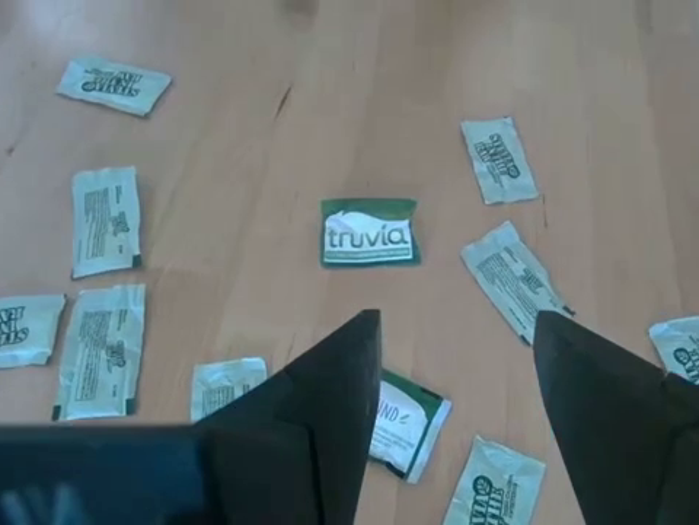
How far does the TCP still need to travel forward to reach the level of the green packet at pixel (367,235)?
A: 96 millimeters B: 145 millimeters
B

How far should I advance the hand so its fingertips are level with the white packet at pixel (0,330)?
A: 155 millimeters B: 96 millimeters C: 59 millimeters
B

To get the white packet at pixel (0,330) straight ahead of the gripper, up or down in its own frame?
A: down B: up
A

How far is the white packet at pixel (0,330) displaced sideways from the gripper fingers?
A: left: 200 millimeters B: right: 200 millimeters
A

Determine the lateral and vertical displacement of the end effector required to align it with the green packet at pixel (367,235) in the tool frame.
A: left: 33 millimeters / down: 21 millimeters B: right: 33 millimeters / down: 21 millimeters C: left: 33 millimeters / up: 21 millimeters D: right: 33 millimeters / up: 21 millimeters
A

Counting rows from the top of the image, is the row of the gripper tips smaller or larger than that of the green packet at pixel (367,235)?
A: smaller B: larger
B

